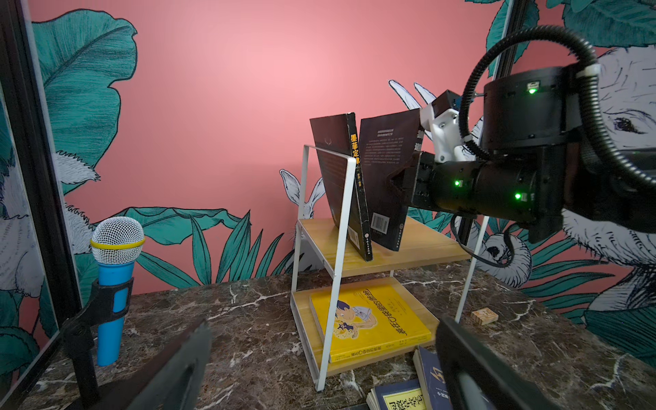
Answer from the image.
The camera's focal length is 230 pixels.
### How far is the yellow book at x=379, y=325 laterally from where the fingertips are? Reply in plain English.
About 0.118 metres right.

### Can you tell how far the yellow book at x=379, y=325 is from the camera? Reply in plain English.
The yellow book at x=379, y=325 sits about 0.453 metres away.

